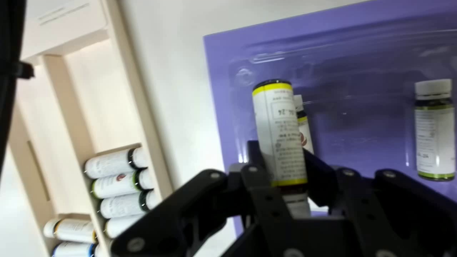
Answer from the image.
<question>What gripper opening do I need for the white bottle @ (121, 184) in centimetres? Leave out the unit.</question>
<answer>2.2</answer>
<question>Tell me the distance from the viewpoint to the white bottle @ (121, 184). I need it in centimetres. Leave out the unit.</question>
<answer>27.7</answer>
